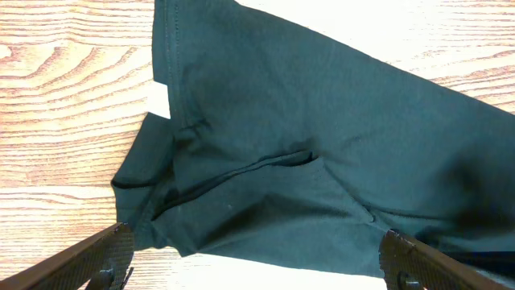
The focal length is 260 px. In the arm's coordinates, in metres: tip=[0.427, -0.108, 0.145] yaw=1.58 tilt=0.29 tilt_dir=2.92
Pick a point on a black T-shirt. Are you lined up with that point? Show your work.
Black T-shirt: pixel (315, 151)
Going straight down, the gripper lands at: (246, 155)
Offset right in the image ≈ 0.063 m
Offset up in the image ≈ 0.004 m
Image right, in the arm's axes = (cos(yaw), sin(yaw)) = (cos(1.58), sin(1.58)) = (-0.009, 1.000)
Image up, in the arm's axes = (-sin(yaw), cos(yaw)) = (-1.000, -0.009)
Move = offset right × image right + offset up × image up = 0.063 × (-0.009, 1.000) + 0.004 × (-1.000, -0.009) = (-0.005, 0.063) m
New position = tip + move = (0.427, -0.108) + (-0.005, 0.063) = (0.422, -0.045) m
Distance to move = √((-0.005)² + 0.063²) = 0.063 m
Lined up (within 0.02 m)? 0.063 ≥ 0.02, so no
